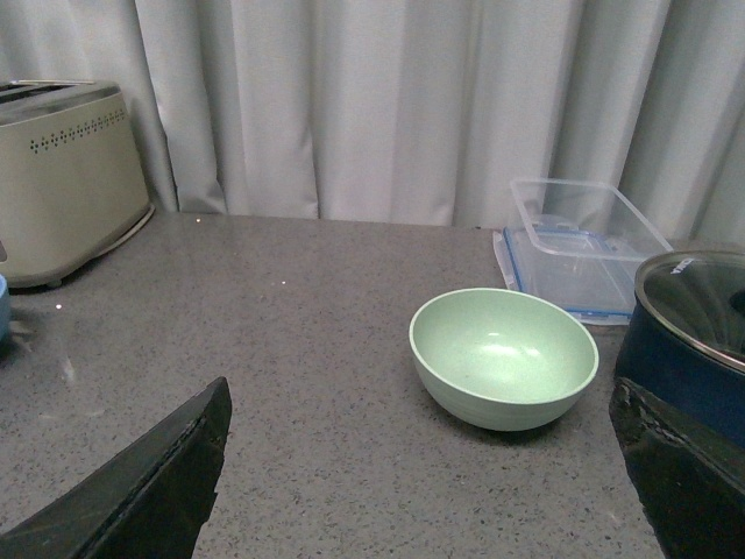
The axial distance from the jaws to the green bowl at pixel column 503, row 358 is 23.7cm.
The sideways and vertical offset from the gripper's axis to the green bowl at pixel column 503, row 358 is 10.3cm right and 18.3cm down.
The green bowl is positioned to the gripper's right.
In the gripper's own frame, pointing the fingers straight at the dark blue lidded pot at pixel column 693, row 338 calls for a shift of 19.3cm right and 10.4cm down.
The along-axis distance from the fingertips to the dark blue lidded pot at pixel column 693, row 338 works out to 15.9cm.
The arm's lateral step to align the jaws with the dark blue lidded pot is 19.3cm right.
